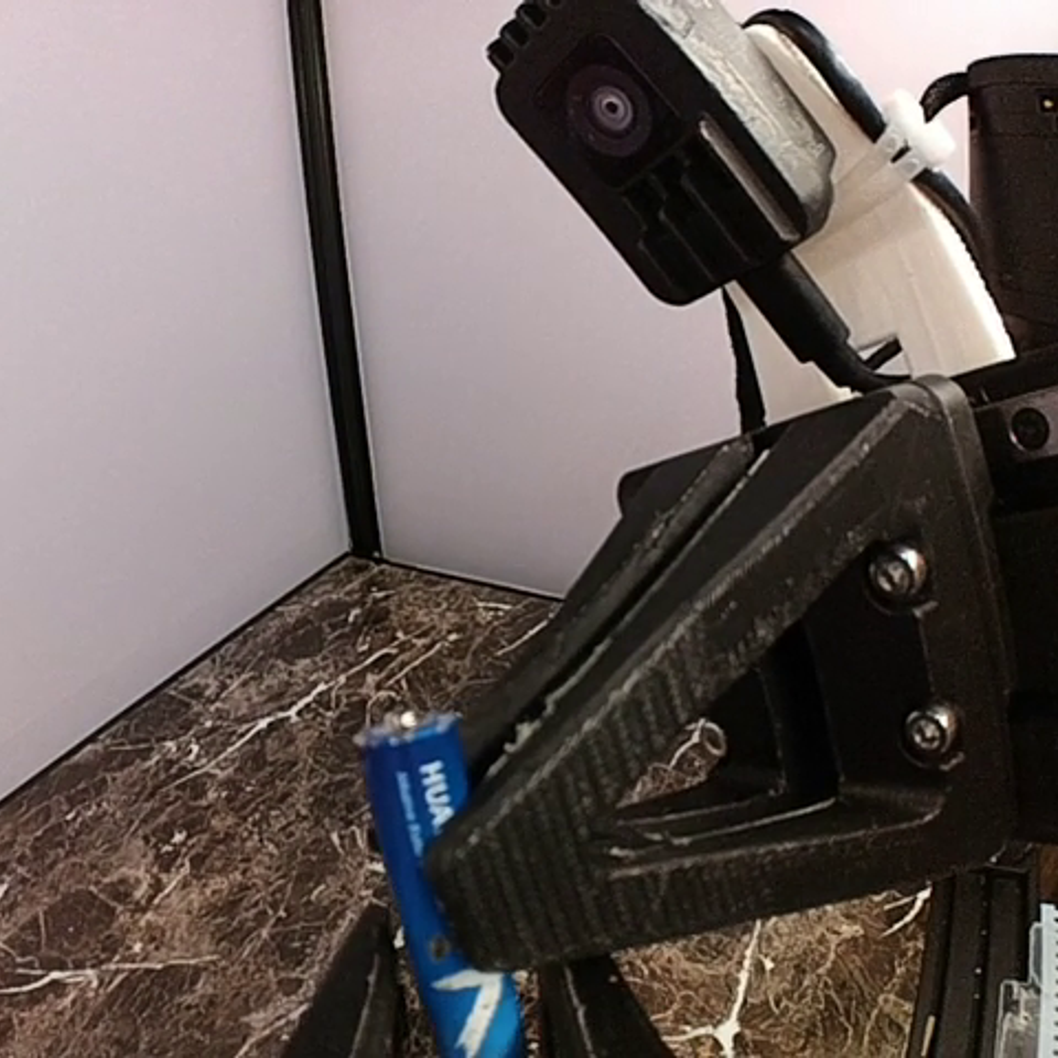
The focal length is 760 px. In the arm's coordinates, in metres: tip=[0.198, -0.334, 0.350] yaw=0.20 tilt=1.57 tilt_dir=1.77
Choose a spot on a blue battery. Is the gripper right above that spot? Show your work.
Blue battery: pixel (415, 765)
Going straight down, the gripper lands at: (471, 933)
Gap right in the picture ≈ -0.003 m
Gap up in the picture ≈ -0.006 m (measured in the arm's xy plane; from this camera angle, the point appears above the landing spot)
Picture right, in the arm's axes = (cos(yaw), sin(yaw)) = (cos(0.20), sin(0.20)) = (0.980, 0.199)
Picture up, in the arm's axes = (-sin(yaw), cos(yaw)) = (-0.199, 0.980)
Move = gap right * picture right + gap up * picture up = -0.003 * (0.980, 0.199) + (-0.006) * (-0.199, 0.980) = (-0.002, -0.006) m
New position = tip + move = (0.198, -0.334) + (-0.002, -0.006) = (0.196, -0.340) m
Distance to move = sqrt((-0.002)^2 + (-0.006)^2) = 0.006 m
Lined up (within 0.02 m)? 0.006 < 0.02, so yes
